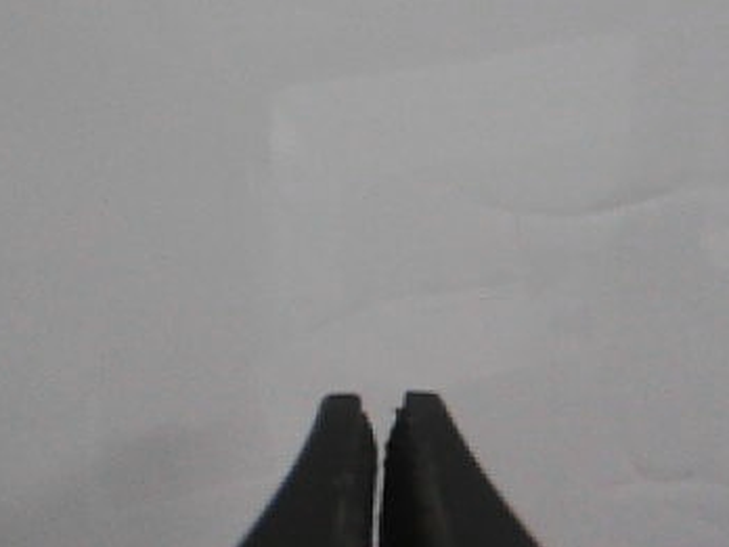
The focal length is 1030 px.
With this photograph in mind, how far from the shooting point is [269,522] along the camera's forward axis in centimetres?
8.8

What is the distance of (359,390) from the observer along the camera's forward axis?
22.2 cm

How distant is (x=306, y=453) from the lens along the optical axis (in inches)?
3.84

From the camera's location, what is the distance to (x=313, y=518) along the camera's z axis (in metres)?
0.09

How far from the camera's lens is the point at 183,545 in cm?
21.6

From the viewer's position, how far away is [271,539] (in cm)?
8.5

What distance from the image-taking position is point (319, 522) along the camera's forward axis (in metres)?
0.09
